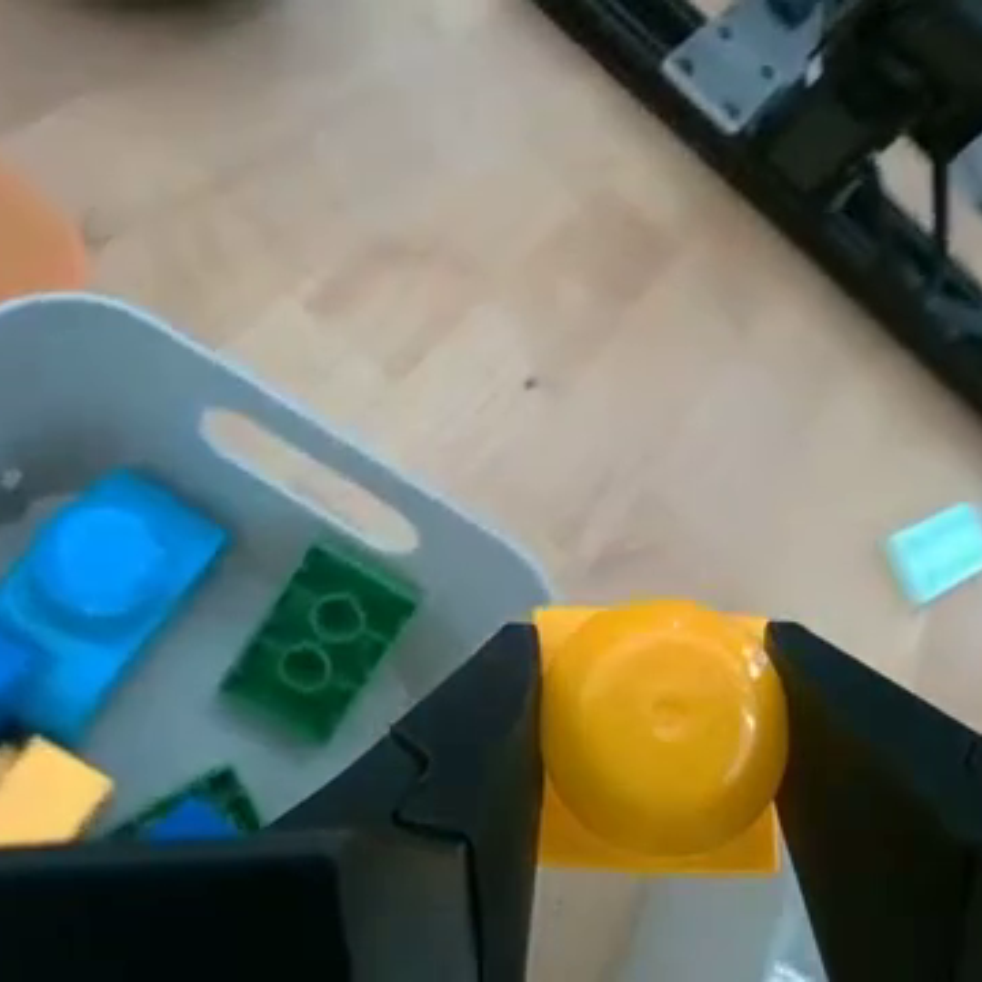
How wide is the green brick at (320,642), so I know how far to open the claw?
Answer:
2.9 cm
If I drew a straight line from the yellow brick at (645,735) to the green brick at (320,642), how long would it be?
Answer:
15.3 cm
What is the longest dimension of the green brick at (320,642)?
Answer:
4.7 cm
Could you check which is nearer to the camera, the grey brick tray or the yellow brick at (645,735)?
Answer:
the yellow brick
